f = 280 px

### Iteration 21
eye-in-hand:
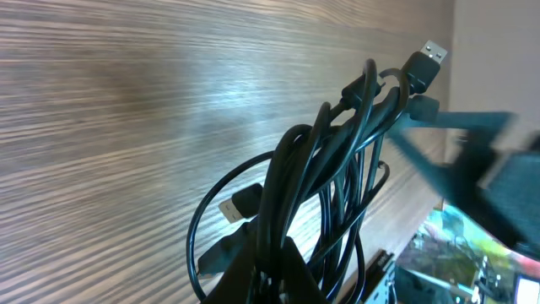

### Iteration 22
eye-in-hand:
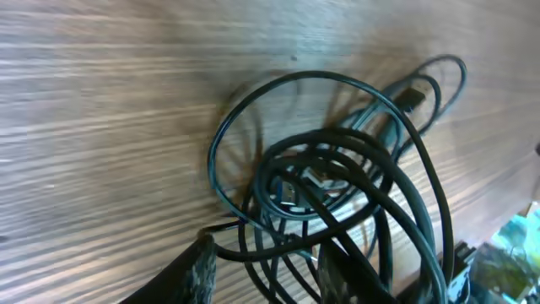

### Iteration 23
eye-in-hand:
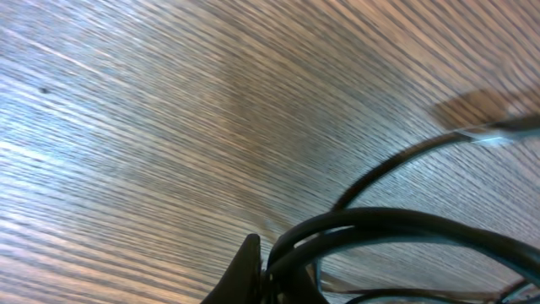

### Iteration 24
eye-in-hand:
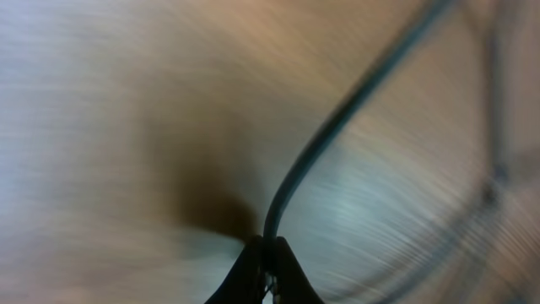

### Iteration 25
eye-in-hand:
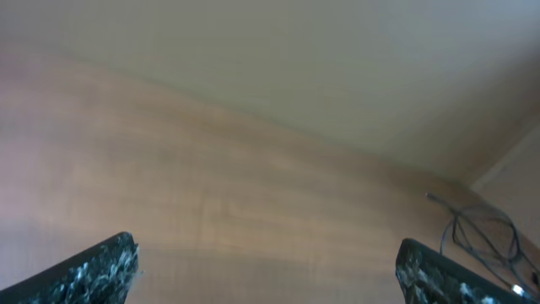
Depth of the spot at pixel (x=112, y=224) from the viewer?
Its depth is about 29 centimetres.
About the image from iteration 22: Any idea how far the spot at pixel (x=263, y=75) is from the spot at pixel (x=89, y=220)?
That's roughly 10 centimetres.
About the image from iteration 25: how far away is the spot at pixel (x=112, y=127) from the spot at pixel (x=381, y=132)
66 centimetres or so.
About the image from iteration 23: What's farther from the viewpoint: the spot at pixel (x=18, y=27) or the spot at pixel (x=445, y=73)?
The spot at pixel (x=445, y=73) is more distant.
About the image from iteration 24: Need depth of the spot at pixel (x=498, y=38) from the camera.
The camera is 12 centimetres from the spot at pixel (x=498, y=38).
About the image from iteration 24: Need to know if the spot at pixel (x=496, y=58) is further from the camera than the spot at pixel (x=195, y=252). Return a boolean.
True
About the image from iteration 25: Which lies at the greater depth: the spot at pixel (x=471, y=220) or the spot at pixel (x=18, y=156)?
The more distant is the spot at pixel (x=471, y=220).
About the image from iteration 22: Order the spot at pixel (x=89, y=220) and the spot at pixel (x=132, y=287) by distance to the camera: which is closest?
The spot at pixel (x=89, y=220), by the look of it.
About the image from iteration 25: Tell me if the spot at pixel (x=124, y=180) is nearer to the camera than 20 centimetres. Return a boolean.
False
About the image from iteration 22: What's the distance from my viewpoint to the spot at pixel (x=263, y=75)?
About 13 centimetres from the camera.
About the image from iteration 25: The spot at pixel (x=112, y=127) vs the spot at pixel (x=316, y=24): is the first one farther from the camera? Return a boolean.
False
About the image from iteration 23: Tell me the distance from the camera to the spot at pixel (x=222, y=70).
9 centimetres from the camera.
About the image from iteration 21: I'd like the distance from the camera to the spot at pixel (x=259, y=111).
I'd say 22 centimetres.
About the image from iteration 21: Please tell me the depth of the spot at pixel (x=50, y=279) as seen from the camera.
The spot at pixel (x=50, y=279) sits about 13 centimetres away.
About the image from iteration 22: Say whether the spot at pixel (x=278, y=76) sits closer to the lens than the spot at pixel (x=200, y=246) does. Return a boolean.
False
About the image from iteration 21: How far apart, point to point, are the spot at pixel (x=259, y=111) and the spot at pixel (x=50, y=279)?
I get 16 centimetres.
